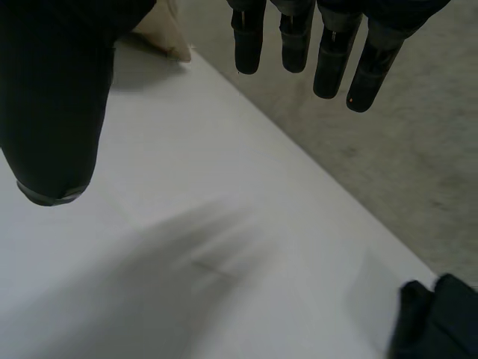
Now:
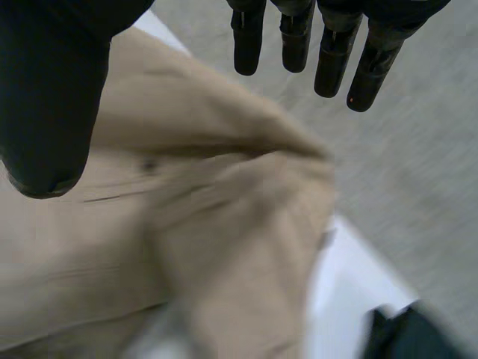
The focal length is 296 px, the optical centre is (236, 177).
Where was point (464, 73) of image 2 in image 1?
out of view
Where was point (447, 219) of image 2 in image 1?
out of view
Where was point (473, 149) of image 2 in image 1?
out of view
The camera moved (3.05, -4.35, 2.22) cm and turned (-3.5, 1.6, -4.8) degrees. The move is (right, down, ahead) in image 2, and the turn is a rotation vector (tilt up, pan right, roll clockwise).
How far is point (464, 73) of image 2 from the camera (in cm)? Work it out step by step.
In image 1: out of view, so can't triangulate
Estimated depth ≈ 51.7 cm
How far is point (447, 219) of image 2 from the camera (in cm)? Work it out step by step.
In image 1: out of view, so can't triangulate
Estimated depth ≈ 55.8 cm
